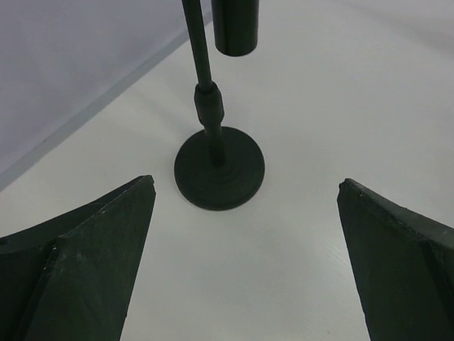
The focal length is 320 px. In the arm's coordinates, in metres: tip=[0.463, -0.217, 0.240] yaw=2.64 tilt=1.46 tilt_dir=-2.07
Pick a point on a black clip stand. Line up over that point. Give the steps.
Black clip stand: at (220, 162)
Spot straight below the gripper: (254, 279)
Gap right in the picture: about -0.037 m
Gap up in the picture: about 0.122 m
Picture right, in the arm's axes = (cos(yaw), sin(yaw)) = (cos(2.64), sin(2.64)) = (-0.877, 0.481)
Picture up, in the arm's axes = (-sin(yaw), cos(yaw)) = (-0.481, -0.877)
Move = gap right * picture right + gap up * picture up = -0.037 * (-0.877, 0.481) + 0.122 * (-0.481, -0.877) = (-0.026, -0.125) m
Target = tip + move = (0.463, -0.217) + (-0.026, -0.125) = (0.437, -0.342) m
Distance to move = sqrt((-0.026)^2 + (-0.125)^2) = 0.128 m
Already lined up (within 0.02 m)? 0.128 >= 0.02, so no
